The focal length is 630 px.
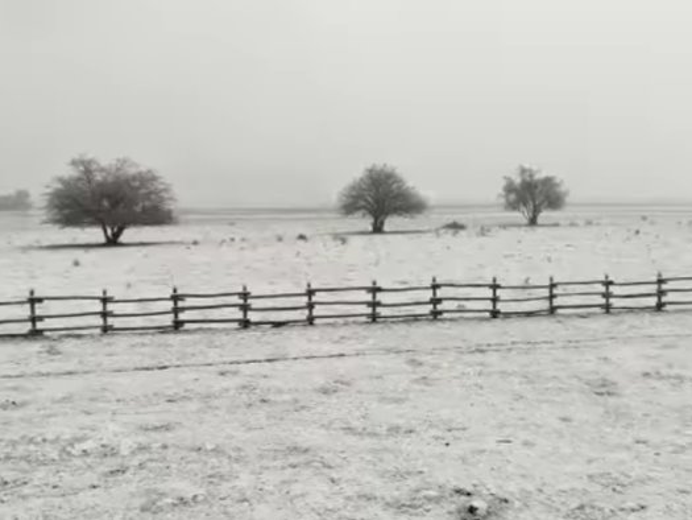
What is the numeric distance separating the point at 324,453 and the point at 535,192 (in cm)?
7096

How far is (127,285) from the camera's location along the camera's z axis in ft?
88.7

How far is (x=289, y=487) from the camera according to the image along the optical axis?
778 cm

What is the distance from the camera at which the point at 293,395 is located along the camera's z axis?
11.8 metres

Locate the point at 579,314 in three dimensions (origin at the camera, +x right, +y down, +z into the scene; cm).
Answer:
(753, 176, 2010)

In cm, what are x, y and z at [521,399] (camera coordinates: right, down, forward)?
(320, 254, 1138)

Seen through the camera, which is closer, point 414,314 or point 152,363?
point 152,363

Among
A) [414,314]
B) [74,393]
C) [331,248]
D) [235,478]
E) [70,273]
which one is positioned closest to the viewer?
[235,478]

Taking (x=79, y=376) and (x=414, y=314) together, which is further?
(x=414, y=314)

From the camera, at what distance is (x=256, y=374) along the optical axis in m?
13.3

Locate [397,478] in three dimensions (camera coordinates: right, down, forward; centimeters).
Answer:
(66, 279, 801)

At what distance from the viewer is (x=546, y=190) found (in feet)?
246

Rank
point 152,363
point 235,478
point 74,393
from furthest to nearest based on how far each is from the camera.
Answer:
point 152,363 → point 74,393 → point 235,478

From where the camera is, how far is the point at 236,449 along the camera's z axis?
9.10 metres

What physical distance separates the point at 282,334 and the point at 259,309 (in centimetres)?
112

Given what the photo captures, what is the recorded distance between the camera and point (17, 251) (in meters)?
42.7

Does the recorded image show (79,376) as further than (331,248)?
No

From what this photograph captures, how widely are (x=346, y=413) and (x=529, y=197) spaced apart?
69.3 m

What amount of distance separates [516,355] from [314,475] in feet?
26.1

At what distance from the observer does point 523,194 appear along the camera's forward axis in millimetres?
75537

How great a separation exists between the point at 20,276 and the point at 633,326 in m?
26.6

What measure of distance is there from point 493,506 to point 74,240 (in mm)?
53235

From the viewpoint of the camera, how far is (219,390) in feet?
39.9
